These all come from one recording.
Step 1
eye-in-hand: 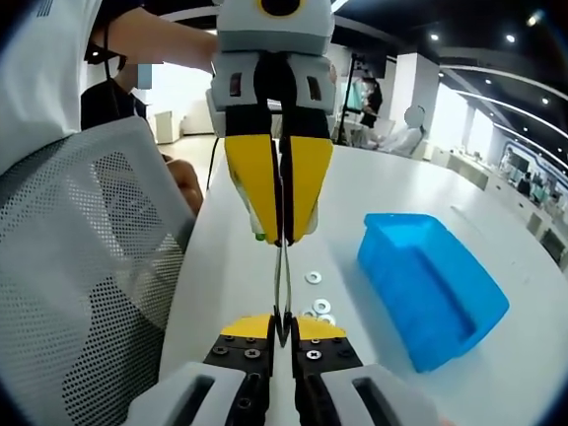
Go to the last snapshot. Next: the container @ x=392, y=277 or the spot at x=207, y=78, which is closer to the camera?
The container @ x=392, y=277
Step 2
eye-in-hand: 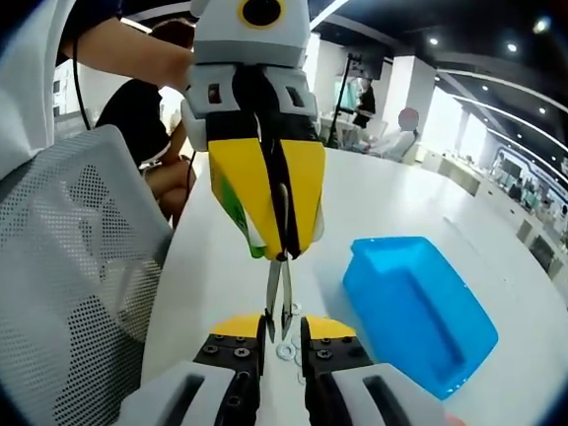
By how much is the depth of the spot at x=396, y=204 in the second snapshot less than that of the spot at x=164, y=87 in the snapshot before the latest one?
2.68 m
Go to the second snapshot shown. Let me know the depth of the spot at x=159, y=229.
0.22 m
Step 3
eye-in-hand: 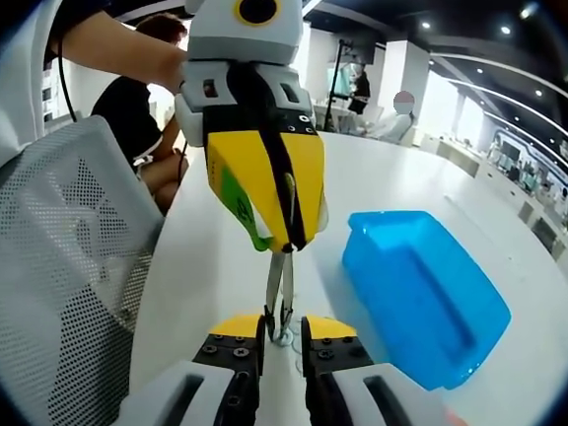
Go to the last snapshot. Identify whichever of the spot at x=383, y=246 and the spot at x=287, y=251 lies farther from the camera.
The spot at x=383, y=246
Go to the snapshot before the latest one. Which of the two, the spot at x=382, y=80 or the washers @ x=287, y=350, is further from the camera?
The spot at x=382, y=80
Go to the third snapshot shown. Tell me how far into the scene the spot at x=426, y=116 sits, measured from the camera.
3.39 m
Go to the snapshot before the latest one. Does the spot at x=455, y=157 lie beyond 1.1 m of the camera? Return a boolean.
True
